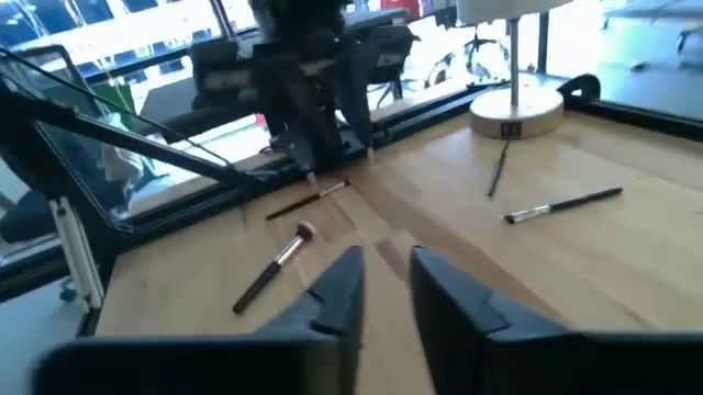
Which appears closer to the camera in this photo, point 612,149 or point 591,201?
point 591,201

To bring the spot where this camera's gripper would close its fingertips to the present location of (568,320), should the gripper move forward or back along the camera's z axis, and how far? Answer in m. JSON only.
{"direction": "forward", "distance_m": 0.168}

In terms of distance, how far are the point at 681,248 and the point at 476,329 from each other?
361mm

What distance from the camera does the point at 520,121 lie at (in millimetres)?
522

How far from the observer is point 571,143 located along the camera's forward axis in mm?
492

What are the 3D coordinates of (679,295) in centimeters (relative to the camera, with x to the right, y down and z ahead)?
(24.8, 7.6, 27.3)

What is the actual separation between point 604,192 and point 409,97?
44.5 cm

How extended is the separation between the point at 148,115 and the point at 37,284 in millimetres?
596

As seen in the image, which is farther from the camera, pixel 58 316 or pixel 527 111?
pixel 527 111

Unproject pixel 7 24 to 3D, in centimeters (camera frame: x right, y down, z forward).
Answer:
(-246.3, -120.9, 248.0)

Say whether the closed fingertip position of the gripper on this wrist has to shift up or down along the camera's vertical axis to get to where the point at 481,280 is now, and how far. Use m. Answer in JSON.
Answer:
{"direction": "down", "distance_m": 0.058}

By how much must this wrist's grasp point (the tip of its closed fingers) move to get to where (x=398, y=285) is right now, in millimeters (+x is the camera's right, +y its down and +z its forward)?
(28, 68, 240)

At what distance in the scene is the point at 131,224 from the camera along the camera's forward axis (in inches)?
21.31

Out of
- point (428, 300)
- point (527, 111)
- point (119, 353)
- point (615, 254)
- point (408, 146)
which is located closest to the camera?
point (119, 353)

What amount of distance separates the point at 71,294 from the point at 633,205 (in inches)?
26.52

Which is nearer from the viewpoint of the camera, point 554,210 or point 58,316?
point 554,210

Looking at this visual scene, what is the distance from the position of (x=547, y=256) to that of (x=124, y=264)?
0.530 m

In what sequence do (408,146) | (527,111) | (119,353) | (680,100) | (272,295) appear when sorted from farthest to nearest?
(680,100) > (408,146) > (527,111) > (272,295) > (119,353)

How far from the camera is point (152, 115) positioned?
947 millimetres

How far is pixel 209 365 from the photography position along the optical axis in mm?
34

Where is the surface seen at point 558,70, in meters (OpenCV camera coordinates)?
(1.723, -1.099, 3.059)

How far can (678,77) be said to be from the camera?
247.5 centimetres

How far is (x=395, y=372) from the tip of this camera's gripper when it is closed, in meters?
0.204

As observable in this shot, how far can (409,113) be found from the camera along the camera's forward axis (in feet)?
2.205

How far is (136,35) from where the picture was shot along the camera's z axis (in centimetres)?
273.3

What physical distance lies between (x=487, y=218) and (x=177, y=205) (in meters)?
0.468

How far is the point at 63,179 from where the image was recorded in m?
0.451
